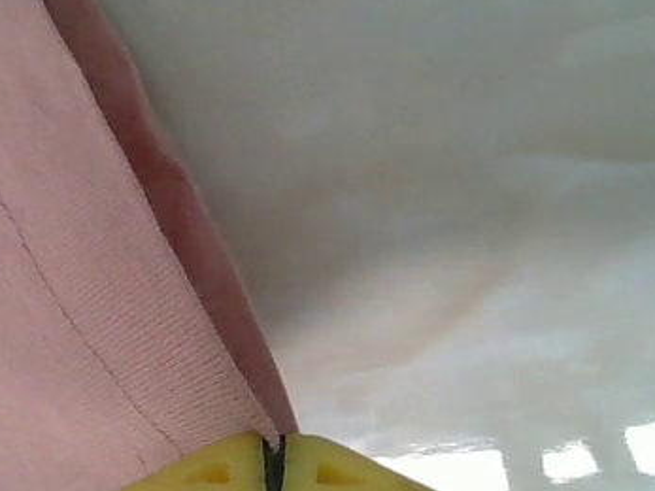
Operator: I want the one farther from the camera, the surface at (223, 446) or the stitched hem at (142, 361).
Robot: The stitched hem at (142, 361), by depth.
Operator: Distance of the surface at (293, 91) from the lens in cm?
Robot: That's 12.0 centimeters.
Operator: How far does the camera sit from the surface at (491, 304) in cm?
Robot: Approximately 12.5 centimeters.
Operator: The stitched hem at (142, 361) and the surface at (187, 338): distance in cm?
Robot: Approximately 1.0 centimeters.
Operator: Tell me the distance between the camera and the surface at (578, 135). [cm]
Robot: Its depth is about 11.6 centimeters.
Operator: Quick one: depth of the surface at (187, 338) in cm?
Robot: Around 12.6 centimeters.
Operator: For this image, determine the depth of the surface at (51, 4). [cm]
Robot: 11.5 centimeters from the camera.
